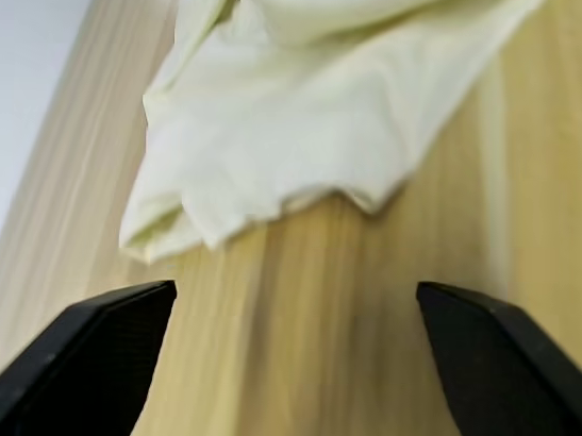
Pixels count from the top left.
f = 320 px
Prompt: am i right that the surface at (511, 352) is further from camera than the surface at (265, 283)
Response: no

Prompt: Which lies at the greater depth: the surface at (363, 374) or the surface at (221, 1)?
Response: surface at (221, 1)

Prompt: Tell me how far into the scene the surface at (453, 267) sits, measured from the camera. Answer in centimetres. Round it. Just the number.
Response: 9

Prompt: What's the distance between the surface at (363, 374) and the surface at (366, 246), in centimetres? Round it. Just the number.
Response: 4

Prompt: I'm checking: the surface at (366, 246) further than 5.4 cm from the camera?
Response: yes

Prompt: Can you estimate how far the surface at (265, 283) is from the surface at (453, 267), in centimetres? Round it. Just the number.
Response: 7

Prompt: If I drew a straight line from the surface at (221, 1) to the surface at (511, 352), how long would it be, in centimetres? Round it. Just the number.
Response: 26

